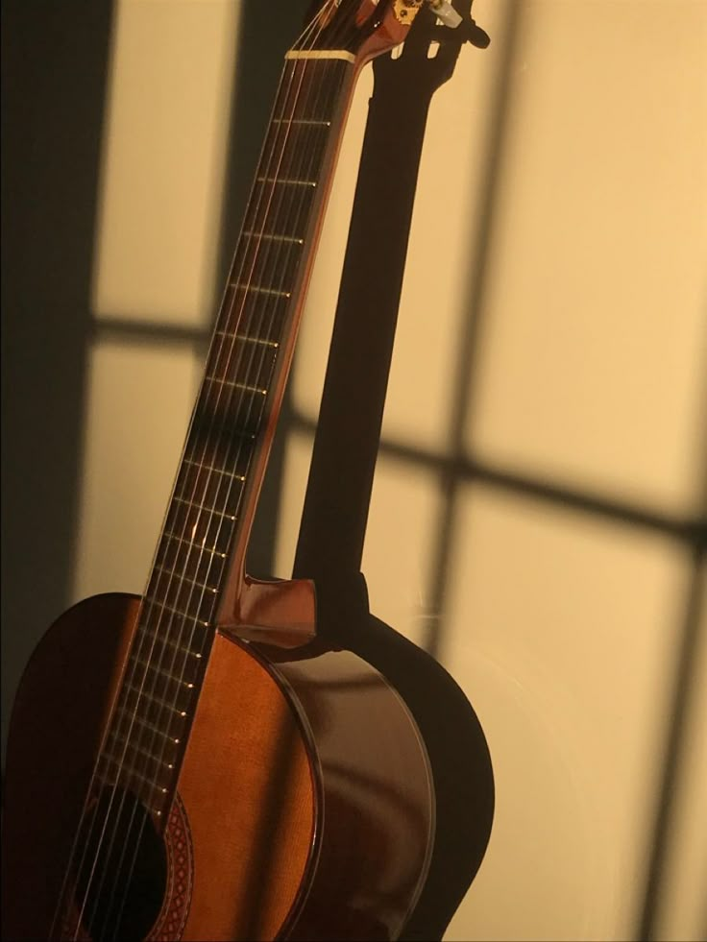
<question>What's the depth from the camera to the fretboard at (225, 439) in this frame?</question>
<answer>It's 34.2in away.</answer>
